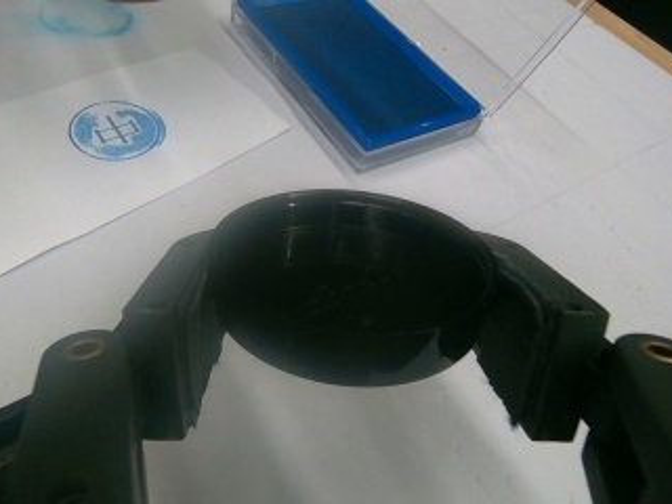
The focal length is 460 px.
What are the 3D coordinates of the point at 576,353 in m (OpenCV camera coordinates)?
(0.038, 0.016, 0.075)

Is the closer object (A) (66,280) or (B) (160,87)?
(A) (66,280)

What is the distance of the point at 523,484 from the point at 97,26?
0.29 metres

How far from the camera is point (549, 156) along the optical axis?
27.2 centimetres

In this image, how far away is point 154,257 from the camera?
170 millimetres

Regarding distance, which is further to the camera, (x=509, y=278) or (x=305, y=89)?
(x=305, y=89)

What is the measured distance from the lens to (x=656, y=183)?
0.930 feet

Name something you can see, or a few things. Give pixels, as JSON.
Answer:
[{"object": "black round cap", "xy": [349, 284]}]

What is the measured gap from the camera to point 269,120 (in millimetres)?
230

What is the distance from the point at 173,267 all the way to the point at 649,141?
0.34m

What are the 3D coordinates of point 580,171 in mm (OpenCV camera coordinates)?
(140, -47, 272)

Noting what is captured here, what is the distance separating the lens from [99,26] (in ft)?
0.80

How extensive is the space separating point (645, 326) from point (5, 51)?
13.02 inches

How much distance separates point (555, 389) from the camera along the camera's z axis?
0.251 ft

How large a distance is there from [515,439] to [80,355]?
15.2 centimetres

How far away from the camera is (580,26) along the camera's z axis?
1.294 feet

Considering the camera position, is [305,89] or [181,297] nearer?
[181,297]

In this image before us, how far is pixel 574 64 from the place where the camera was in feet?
1.15
